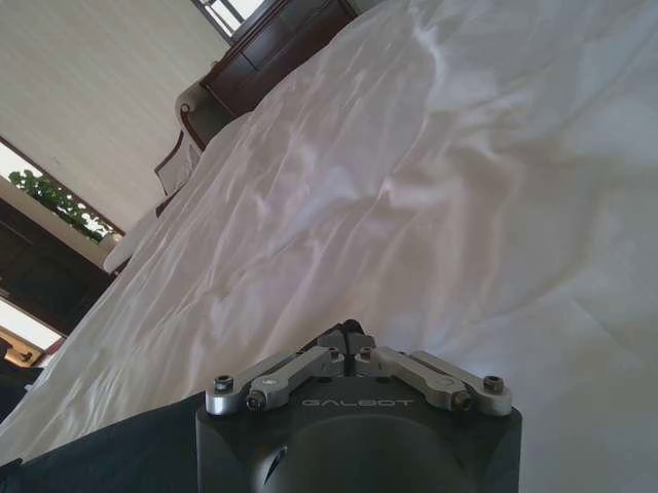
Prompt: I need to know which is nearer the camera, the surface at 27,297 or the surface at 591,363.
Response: The surface at 591,363

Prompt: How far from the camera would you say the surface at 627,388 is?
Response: Approx. 0.14 m

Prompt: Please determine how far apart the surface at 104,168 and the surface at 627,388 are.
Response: Approx. 4.46 m

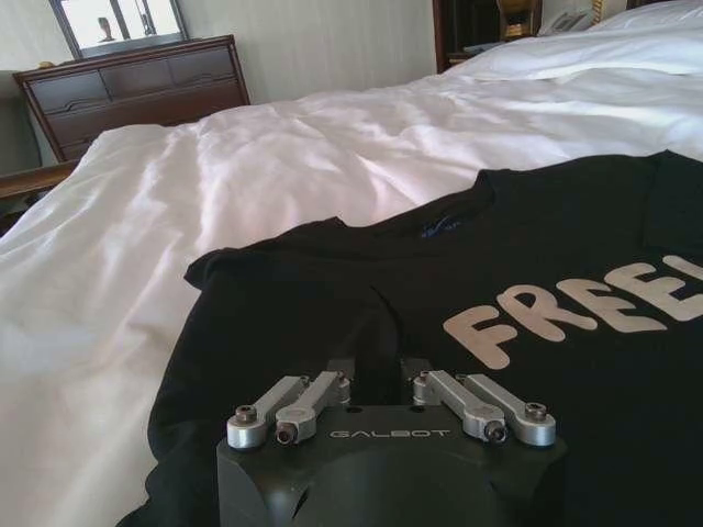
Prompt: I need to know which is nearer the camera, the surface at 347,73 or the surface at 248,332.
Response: The surface at 248,332

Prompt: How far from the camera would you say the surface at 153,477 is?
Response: Approx. 0.18 m

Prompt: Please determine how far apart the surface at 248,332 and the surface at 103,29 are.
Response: Approx. 3.15 m

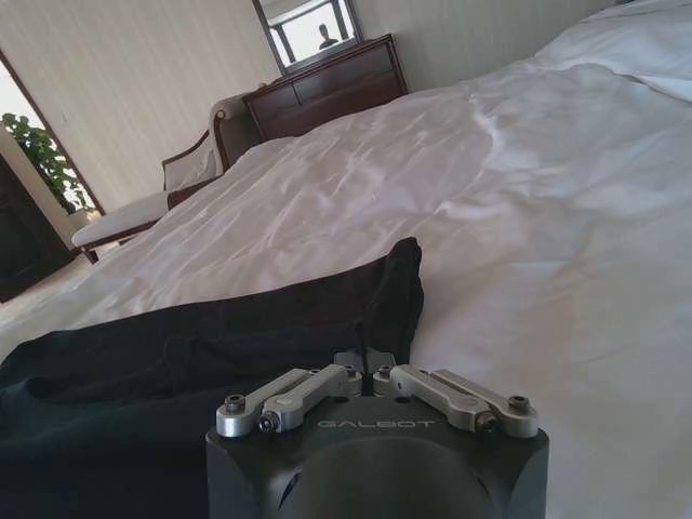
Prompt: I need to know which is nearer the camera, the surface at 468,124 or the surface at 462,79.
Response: The surface at 468,124

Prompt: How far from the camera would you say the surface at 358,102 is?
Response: Approx. 3.00 m

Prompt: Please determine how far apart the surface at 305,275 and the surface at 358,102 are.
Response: Approx. 2.75 m

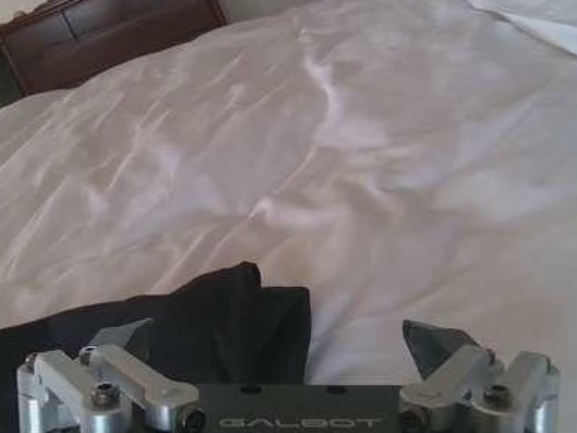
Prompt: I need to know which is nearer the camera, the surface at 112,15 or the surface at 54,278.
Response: The surface at 54,278

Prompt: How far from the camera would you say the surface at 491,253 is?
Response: Approx. 0.35 m

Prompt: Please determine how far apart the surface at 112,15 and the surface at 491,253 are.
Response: Approx. 2.93 m

